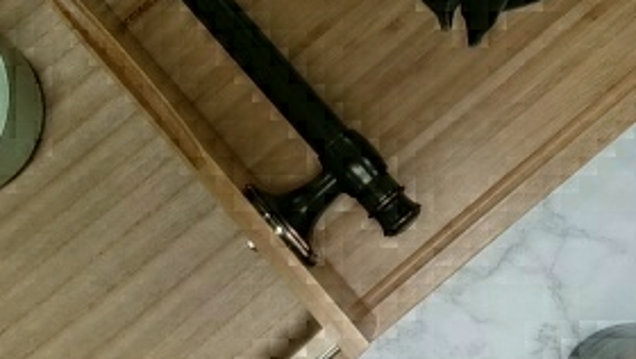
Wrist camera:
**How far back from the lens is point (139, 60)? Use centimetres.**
The camera is 38.2cm from point (139, 60).

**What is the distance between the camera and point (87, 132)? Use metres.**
Somewhere near 0.437m.

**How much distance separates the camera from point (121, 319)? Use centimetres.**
It's 42.5cm away.

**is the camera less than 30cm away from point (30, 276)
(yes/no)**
no

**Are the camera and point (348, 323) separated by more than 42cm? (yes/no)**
no

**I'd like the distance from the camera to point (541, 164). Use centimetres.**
Its depth is about 42.0cm.

